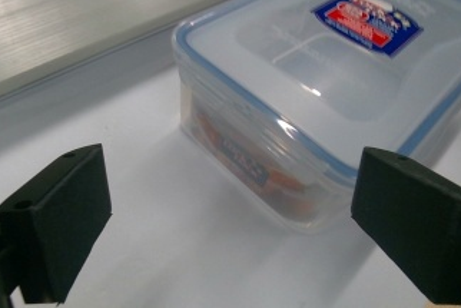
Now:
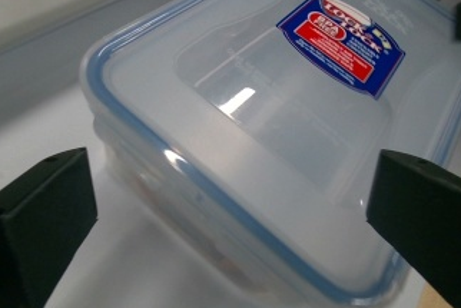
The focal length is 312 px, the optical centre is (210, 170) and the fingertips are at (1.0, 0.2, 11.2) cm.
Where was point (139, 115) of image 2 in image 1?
[208, 60]
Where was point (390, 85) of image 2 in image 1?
[405, 49]
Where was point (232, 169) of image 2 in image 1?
[271, 95]
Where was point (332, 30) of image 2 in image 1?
[357, 14]
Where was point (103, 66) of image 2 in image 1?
[187, 36]
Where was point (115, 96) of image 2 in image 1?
[193, 50]
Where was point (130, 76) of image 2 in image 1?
[205, 42]
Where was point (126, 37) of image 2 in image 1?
[203, 19]
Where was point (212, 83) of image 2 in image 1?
[259, 45]
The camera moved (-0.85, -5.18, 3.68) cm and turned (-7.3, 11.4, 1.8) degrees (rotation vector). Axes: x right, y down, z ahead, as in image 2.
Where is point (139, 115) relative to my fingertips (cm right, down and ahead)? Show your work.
Match in image 1: (208, 60)
Lens distortion: small
With the camera's turn undone = (208, 60) rotated by (7.3, -11.4, -1.8) degrees = (139, 11)
Shift in y = 11 - 115 = -104 px
Pixels from centre = 11 - 170 = -159 px
Depth = (focal length × move down - pixels from centre × move ahead) / shift = (312 × (-5.18) - (-159) × 3.68) / (-104) = (-1616.16 - (-585.12)) / (-104) = -1031.04 / (-104) = 9.9 cm
Right of the camera = (x - centre x) × depth / focal length = (139 - 210) × 9.9 / 312 = -2.3 cm
Down from the camera = (y - centre y) × depth / focal length = (115 - 170) × 9.9 / 312 = -1.7 cm
From the fingertips = (right, down, depth) - fingertips = (-2.3, -1.7, 9.9) - (1.0, 0.2, 11.2) = (-3.3, -1.9, -1.3) cm
Between the fingers? no
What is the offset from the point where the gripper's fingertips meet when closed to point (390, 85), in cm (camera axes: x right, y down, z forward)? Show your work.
Match in image 1: (405, 49)
Lens distortion: small
With the camera's turn undone = (405, 49) rotated by (7.3, -11.4, -1.8) degrees = (331, 10)
Shift in y = 10 - 85 = -75 px
Pixels from centre = 10 - 170 = -160 px
Depth = (focal length × move down - pixels from centre × move ahead) / shift = (312 × (-5.18) - (-160) × 3.68) / (-75) = (-1616.16 - (-588.8)) / (-75) = -1027.36 / (-75) = 13.7 cm
Right of the camera = (x - centre x) × depth / focal length = (390 - 210) × 13.7 / 312 = 7.9 cm
Down from the camera = (y - centre y) × depth / focal length = (85 - 170) × 13.7 / 312 = -3.7 cm
From the fingertips = (right, down, depth) - fingertips = (7.9, -3.7, 13.7) - (1.0, 0.2, 11.2) = (6.9, -3.9, 2.5) cm
Between the fingers? no
